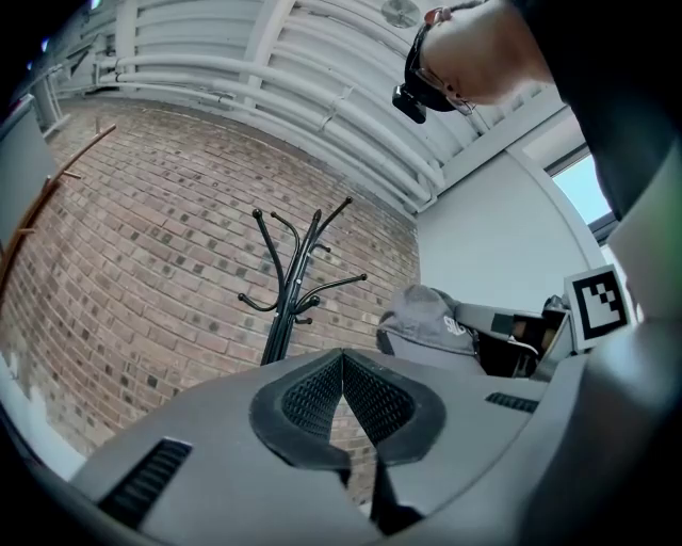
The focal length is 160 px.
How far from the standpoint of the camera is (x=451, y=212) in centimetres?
123.0

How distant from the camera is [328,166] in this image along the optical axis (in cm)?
114.6

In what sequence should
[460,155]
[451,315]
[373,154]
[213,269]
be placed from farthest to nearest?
[460,155], [373,154], [213,269], [451,315]

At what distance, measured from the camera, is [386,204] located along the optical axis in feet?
4.534

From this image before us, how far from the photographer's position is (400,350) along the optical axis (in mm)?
148

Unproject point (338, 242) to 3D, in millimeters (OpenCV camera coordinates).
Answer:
(-6, -167, 920)

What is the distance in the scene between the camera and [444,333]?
149 millimetres

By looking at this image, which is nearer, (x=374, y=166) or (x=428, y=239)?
(x=374, y=166)

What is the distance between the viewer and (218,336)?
483 mm

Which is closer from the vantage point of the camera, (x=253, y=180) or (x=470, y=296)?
(x=253, y=180)

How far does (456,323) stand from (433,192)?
147.3 centimetres

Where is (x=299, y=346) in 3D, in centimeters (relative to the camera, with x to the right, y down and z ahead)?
(-16.4, 31.2, 62.5)

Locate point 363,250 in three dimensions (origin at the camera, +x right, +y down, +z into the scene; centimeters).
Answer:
(15.6, -13.6, 100.9)

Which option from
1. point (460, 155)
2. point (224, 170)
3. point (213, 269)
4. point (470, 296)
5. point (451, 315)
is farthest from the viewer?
point (460, 155)

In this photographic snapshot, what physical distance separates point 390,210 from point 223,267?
1.348 m

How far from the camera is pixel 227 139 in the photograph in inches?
29.83

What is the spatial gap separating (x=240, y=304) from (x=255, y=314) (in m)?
0.069

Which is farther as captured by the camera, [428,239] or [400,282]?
[428,239]

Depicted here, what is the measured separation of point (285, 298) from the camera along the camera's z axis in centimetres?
38.8

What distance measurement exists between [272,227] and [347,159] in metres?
0.825

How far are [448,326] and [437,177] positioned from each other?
4.396 ft

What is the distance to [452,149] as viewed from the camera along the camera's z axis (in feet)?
3.618

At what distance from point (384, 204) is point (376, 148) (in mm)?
524
